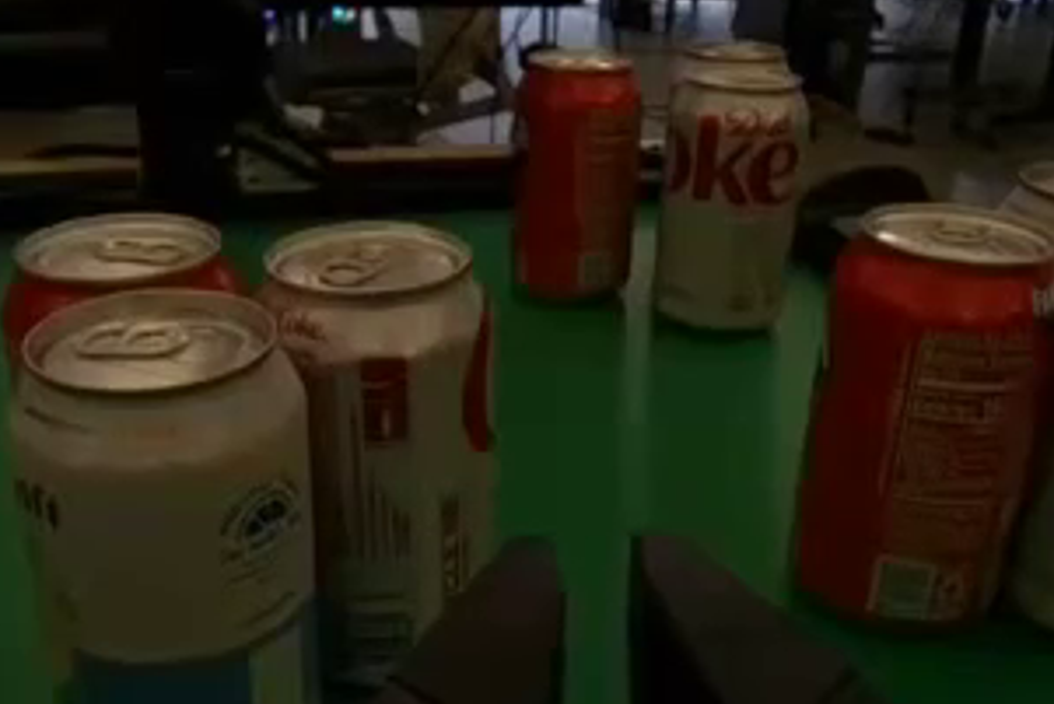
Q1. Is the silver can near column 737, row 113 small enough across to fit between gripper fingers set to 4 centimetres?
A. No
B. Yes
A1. A.

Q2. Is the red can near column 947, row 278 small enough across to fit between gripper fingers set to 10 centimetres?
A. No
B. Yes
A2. B.

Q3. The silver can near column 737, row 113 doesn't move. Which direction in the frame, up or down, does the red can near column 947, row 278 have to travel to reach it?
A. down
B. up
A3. B.

